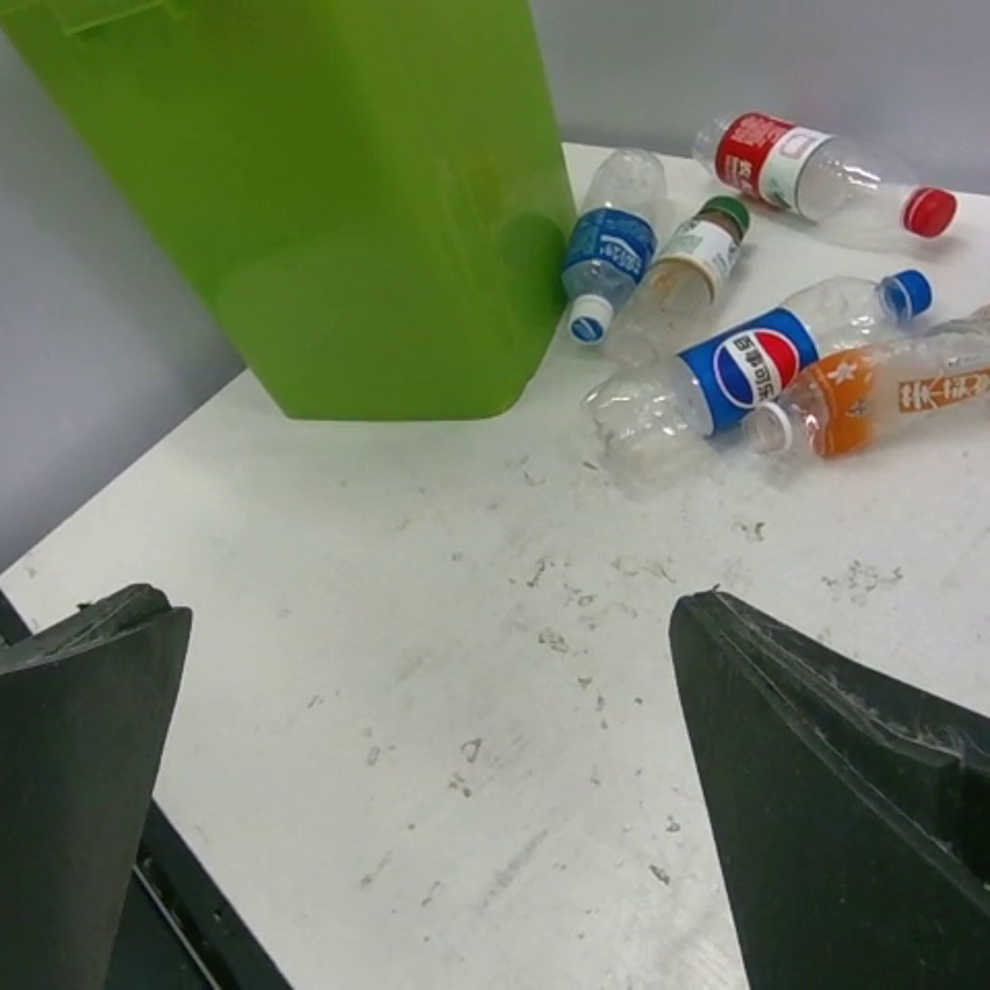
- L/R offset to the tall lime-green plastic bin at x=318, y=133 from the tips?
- Left 69 millimeters
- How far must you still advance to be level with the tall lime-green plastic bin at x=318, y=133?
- 414 millimeters
